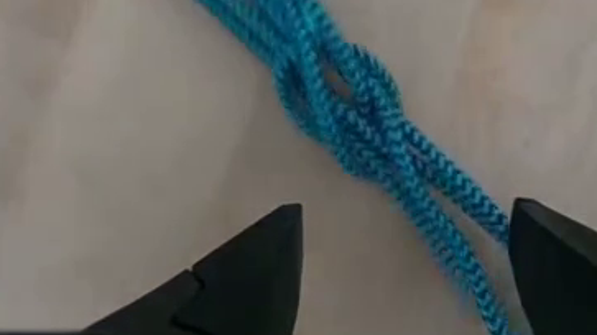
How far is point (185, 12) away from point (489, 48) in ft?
0.260

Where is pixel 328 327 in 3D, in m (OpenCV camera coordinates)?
(0.007, 0.038, 0.131)

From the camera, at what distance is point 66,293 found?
0.136 m

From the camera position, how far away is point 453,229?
123 mm

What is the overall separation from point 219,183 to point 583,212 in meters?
0.091

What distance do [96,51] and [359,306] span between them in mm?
92

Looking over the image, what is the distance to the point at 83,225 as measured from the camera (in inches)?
5.39

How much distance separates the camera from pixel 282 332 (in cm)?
8.9

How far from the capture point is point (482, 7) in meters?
0.133

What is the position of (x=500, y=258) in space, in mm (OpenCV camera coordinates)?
(49, 22, 127)

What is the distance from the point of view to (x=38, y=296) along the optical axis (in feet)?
0.448

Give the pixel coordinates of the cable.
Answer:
(316, 94)

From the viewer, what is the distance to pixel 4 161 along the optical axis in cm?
14.0

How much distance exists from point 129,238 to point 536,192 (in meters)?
0.101

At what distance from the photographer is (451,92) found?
0.433 ft
